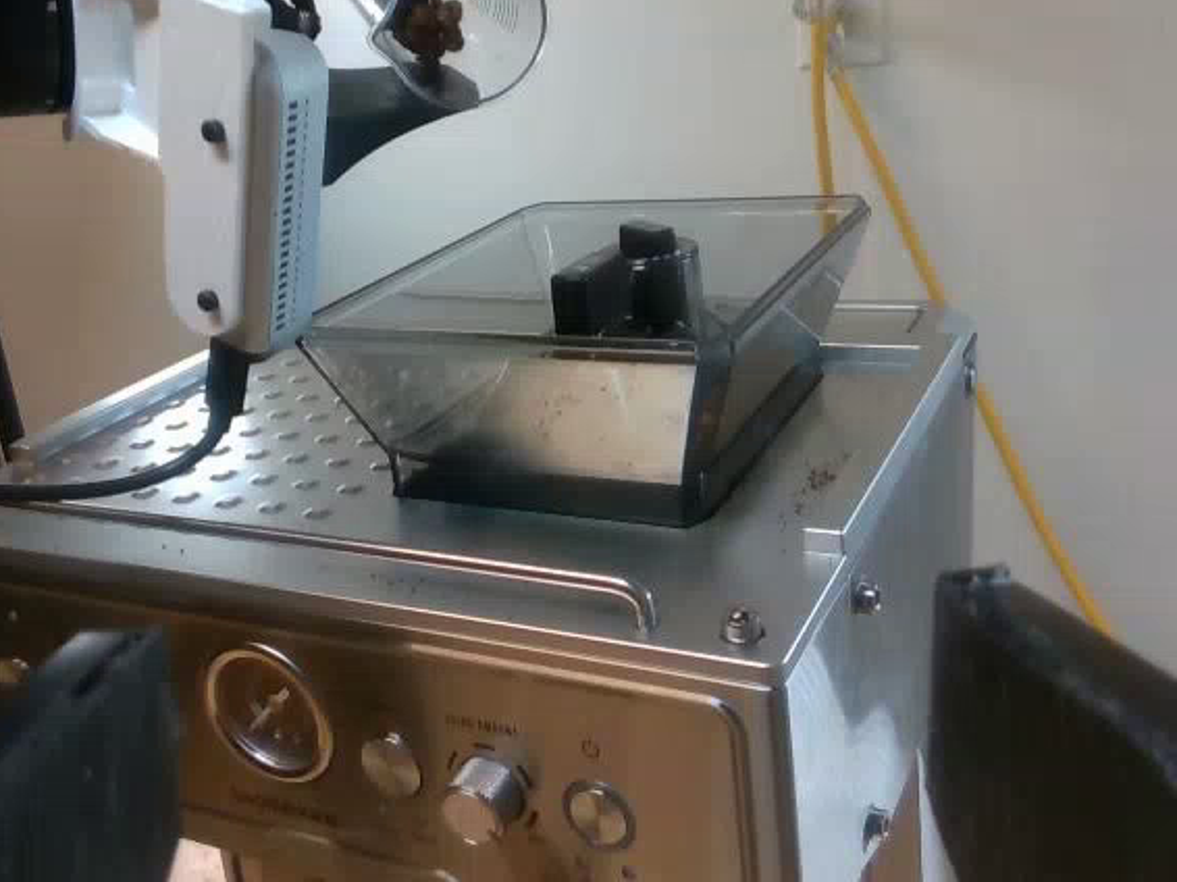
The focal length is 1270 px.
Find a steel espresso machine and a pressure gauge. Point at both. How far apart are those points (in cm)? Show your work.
Steel espresso machine: at (550, 564), depth ≈ 32.8 cm
Pressure gauge: at (265, 710), depth ≈ 35.2 cm
Difference in the image plane ≈ 8.9 cm
Depth difference = 35.2 - 32.8 = 2.4 cm
Distance = √(difference in the image plane² + depth difference²) = √(8.9² + 2.4²) = 9.2 cm
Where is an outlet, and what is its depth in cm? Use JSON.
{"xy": [866, 28], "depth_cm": 107.5}
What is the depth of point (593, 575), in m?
0.305
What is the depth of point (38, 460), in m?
0.455
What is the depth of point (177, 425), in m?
0.479
